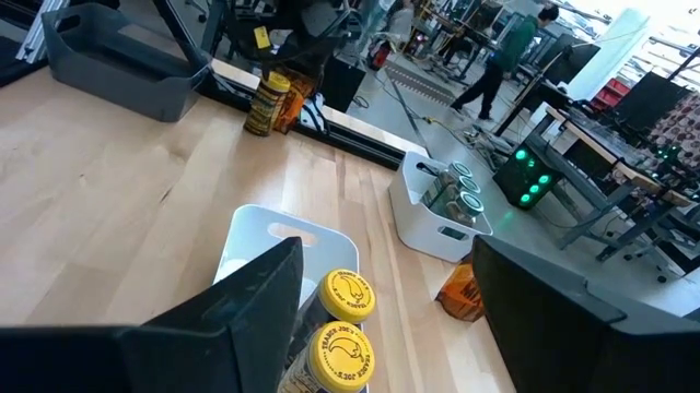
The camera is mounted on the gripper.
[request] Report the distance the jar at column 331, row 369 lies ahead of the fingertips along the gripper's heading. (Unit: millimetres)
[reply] 86 mm
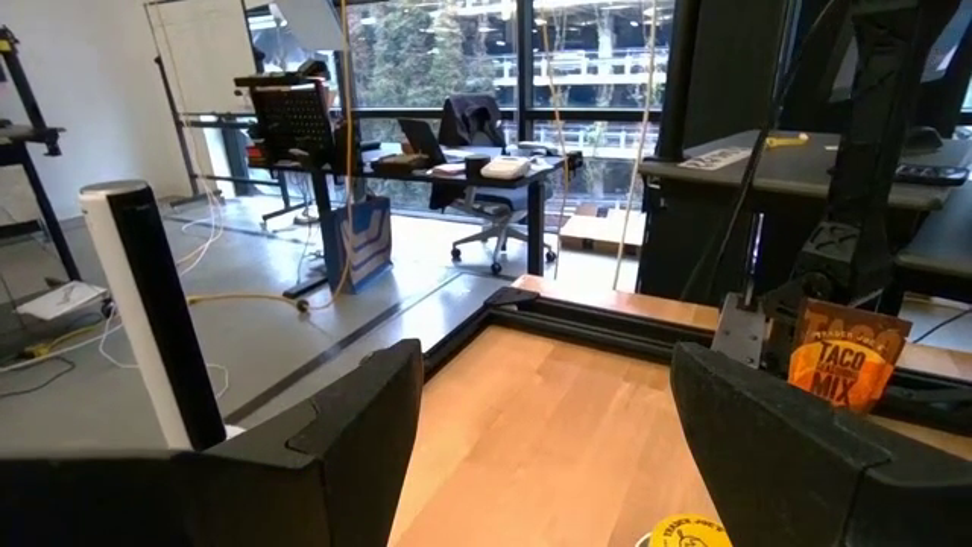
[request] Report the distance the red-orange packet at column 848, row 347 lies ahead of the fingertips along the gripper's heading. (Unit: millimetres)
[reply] 291 mm
